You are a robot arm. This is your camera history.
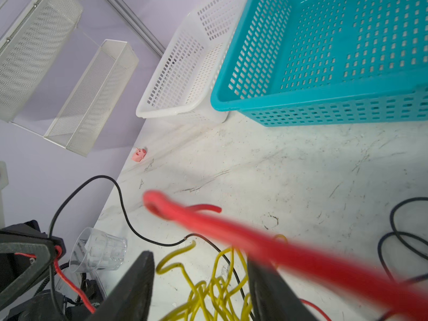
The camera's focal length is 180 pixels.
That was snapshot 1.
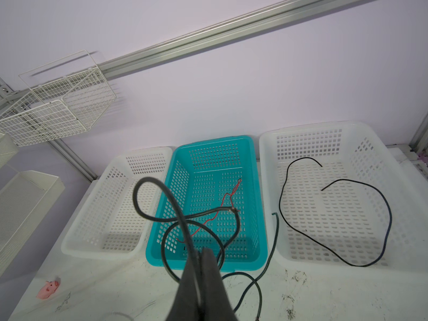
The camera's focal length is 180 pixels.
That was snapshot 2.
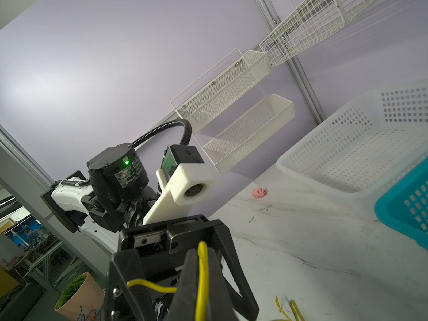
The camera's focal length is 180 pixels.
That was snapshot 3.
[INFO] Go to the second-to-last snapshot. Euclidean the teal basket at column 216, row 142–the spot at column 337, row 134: 335 mm
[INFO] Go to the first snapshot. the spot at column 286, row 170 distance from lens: 267 mm
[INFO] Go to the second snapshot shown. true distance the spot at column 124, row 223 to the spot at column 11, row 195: 350 mm
